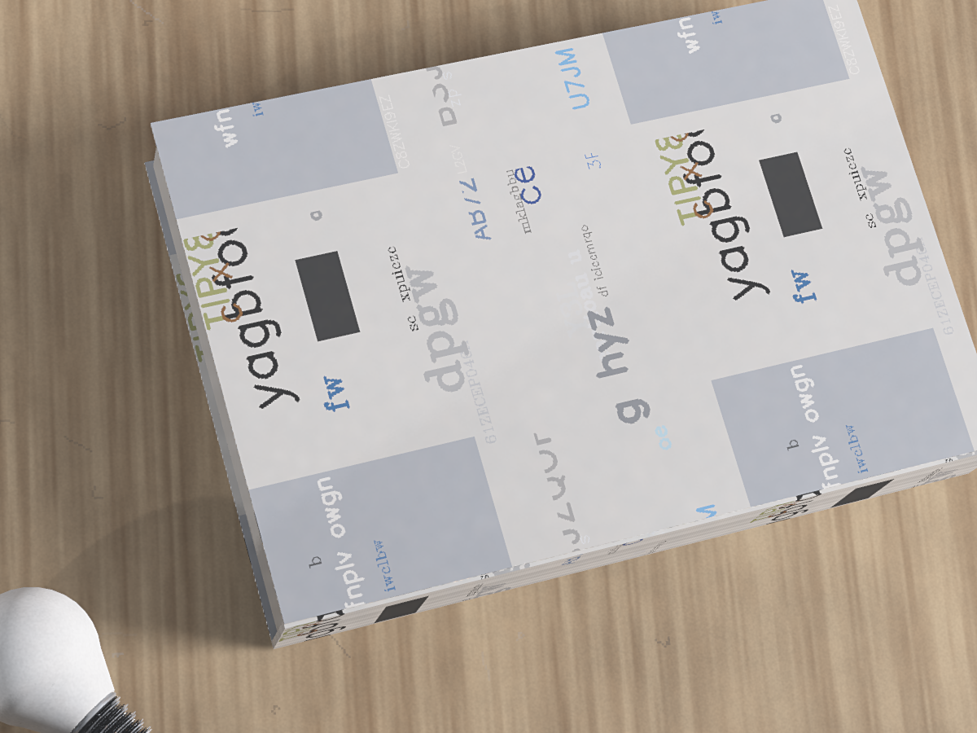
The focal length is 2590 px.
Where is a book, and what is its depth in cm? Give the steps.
Location: (562, 308)
Edges: (204, 388), (926, 205)
Span in pixels = √((926 − 204)² + (388 − 205)²) = 745 px
Actual span ≈ 20.3 cm
Distance from the camera = focal length × actual span / span in pixels = 2590 × 20.3 / 745 = 70.6 cm
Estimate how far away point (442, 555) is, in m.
0.658
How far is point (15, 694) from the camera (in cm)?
62.9
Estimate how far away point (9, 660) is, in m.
0.627
